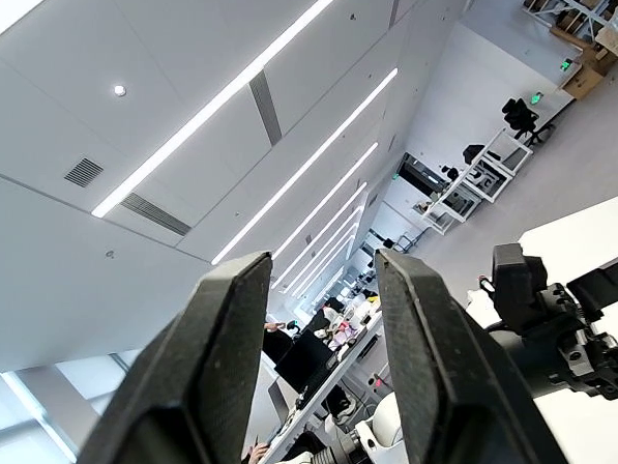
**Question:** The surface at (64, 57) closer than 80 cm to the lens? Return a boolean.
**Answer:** false

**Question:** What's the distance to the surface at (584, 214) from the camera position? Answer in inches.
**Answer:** 24 in

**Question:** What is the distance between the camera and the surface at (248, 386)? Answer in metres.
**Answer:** 0.08 m

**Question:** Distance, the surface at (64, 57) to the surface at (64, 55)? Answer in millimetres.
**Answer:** 9 mm

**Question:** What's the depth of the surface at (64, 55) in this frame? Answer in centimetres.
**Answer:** 141 cm

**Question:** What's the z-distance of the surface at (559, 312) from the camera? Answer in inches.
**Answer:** 7 in

